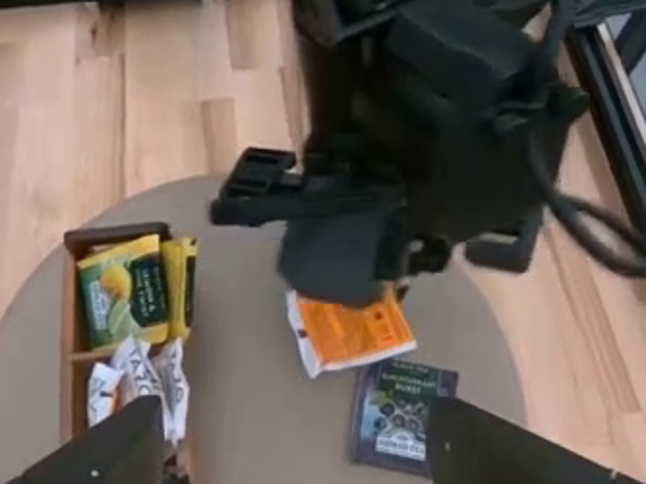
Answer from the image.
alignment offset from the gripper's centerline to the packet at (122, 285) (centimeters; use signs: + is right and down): [-9, 6]
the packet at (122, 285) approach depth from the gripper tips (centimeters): 28
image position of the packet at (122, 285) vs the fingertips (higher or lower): higher
